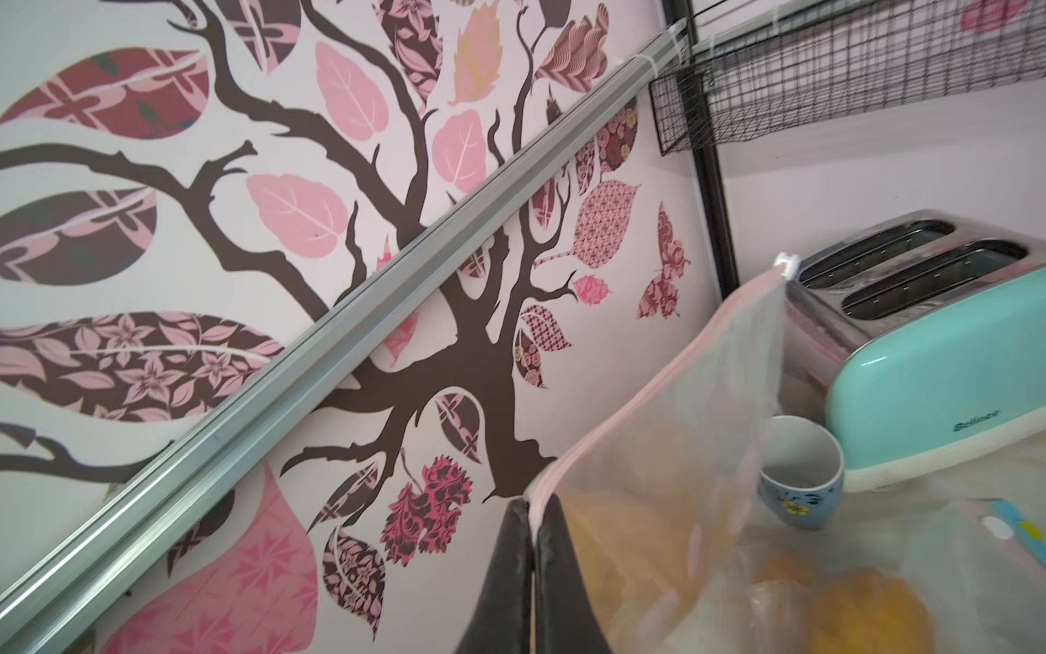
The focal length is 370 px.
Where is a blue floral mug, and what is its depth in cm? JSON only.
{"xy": [801, 475], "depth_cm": 39.5}
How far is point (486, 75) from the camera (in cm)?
32.1
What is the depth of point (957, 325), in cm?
31.2
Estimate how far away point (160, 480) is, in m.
0.175
